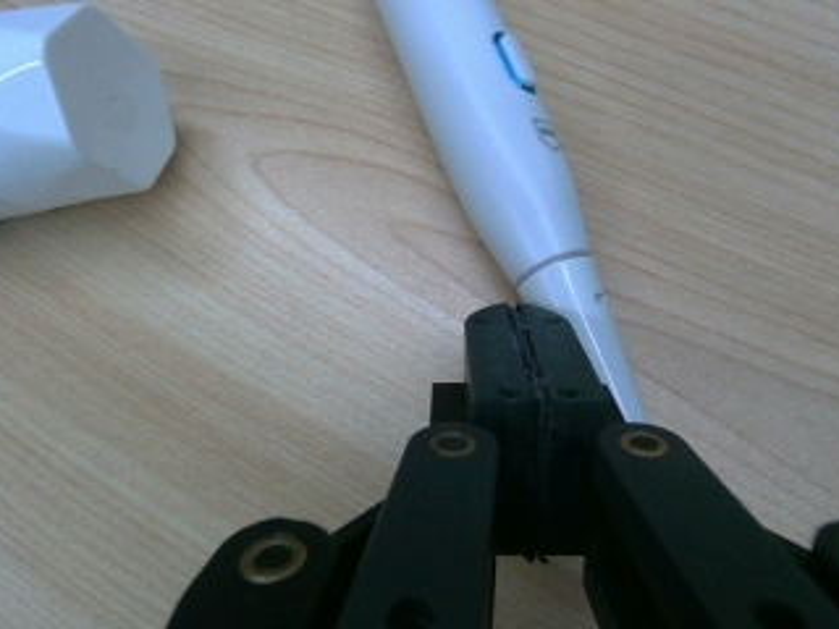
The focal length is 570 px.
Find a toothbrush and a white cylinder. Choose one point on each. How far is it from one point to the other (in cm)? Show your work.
Toothbrush: at (462, 56), depth ≈ 10.1 cm
White cylinder: at (40, 129), depth ≈ 10.3 cm
Gap in the image plane ≈ 7.8 cm
Depth gap = 10.3 − 10.1 = 0.2 cm
Total distance = √(gap in the image plane² + depth gap²) = √(7.8² + 0.2²) = 7.8 cm
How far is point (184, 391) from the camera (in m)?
0.122
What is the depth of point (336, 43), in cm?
14.6
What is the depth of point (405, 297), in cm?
12.6
